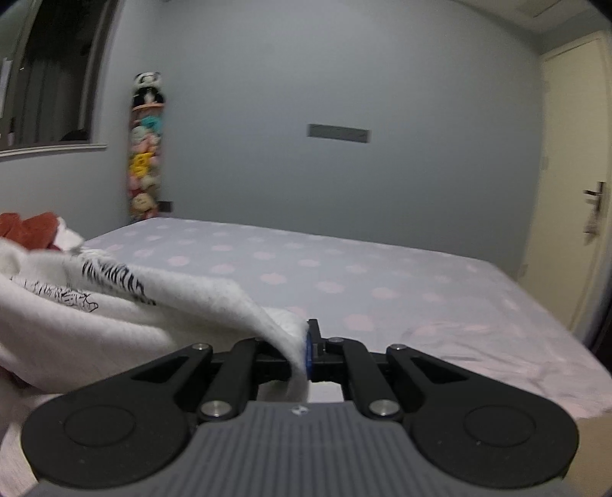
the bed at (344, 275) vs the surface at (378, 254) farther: the surface at (378, 254)
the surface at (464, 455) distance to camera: 4cm
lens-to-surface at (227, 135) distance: 177cm
